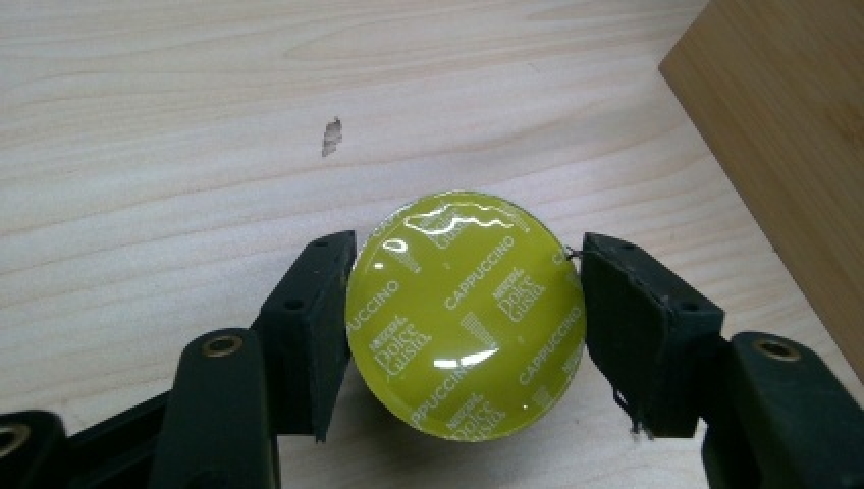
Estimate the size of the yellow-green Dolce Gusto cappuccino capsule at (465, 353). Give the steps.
Actual size: about 4.8 cm
Edges: (465, 192), (465, 441)
Size in pixels = 441 - 192 = 249 px
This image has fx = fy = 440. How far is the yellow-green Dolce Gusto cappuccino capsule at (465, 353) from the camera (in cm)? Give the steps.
Depth = focal length * actual size / size in pixels = 440 * 4.8 / 249 = 8.5 cm
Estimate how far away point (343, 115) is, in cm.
15.4
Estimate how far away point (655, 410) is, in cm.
7.1
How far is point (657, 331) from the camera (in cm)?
6.9
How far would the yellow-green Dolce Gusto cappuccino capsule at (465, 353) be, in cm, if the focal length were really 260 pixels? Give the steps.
Depth = focal length * actual size / size in pixels = 260 * 4.8 / 249 = 5.0 cm
